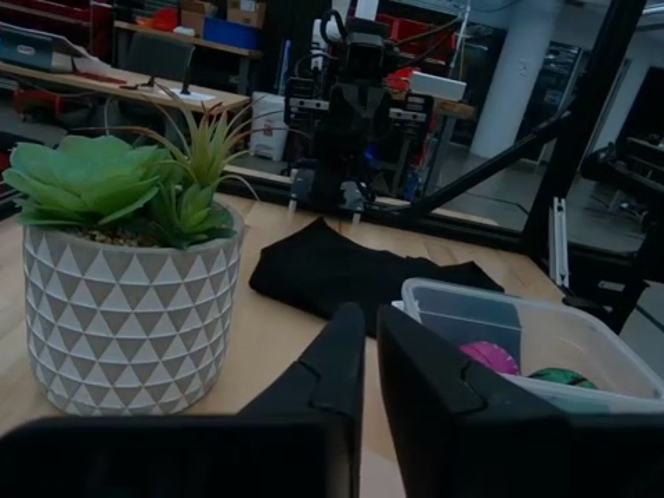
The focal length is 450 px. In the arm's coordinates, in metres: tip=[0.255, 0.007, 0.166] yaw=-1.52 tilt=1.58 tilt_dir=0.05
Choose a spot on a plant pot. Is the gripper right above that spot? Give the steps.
Plant pot: pixel (129, 305)
Spot straight below the gripper: below the picture
Error right in the picture: about -0.108 m
Error up in the picture: about 0.129 m
Picture right, in the arm's axes = (cos(yaw), sin(yaw)) = (cos(-1.52), sin(-1.52)) = (0.051, -0.999)
Picture up, in the arm's axes = (-sin(yaw), cos(yaw)) = (0.999, 0.051)
Move = error right * picture right + error up * picture up = -0.108 * (0.051, -0.999) + 0.129 * (0.999, 0.051) = (0.123, 0.114) m
Target = tip + move = (0.255, 0.007) + (0.123, 0.114) = (0.378, 0.121) m
Length of the move = sqrt(0.123^2 + 0.114^2) = 0.168 m
Lined up (within 0.02 m)? 0.168 >= 0.02, so no
